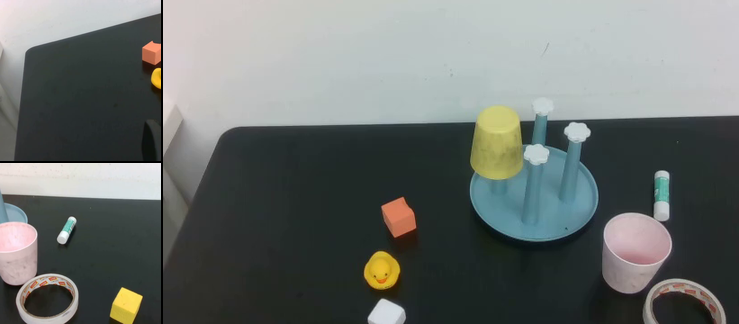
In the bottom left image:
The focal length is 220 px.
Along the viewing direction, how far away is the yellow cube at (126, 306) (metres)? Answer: Approximately 0.30 m.
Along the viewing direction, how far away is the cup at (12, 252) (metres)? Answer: Approximately 0.31 m.
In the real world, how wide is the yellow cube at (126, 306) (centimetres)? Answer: Approximately 4 cm.
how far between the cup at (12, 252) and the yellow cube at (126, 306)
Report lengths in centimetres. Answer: Approximately 18 cm.
